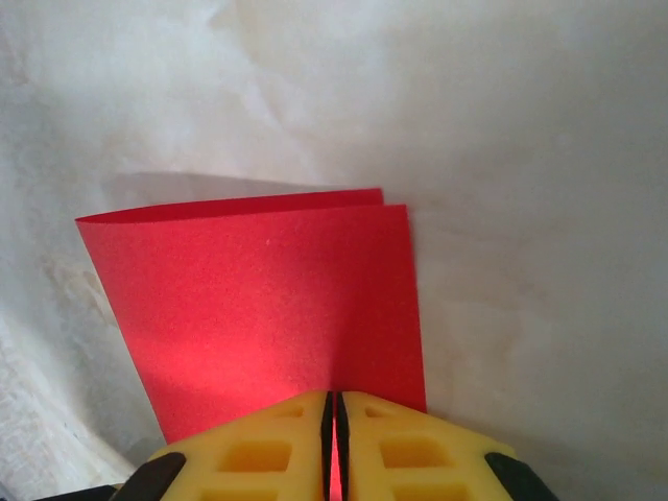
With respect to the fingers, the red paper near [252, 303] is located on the left.
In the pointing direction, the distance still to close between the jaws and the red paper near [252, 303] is 1.1 centimeters.
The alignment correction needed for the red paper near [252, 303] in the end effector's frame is 1.9 centimeters to the left and 2.2 centimeters up.
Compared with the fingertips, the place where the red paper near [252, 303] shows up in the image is higher.
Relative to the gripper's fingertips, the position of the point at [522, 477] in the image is lower.
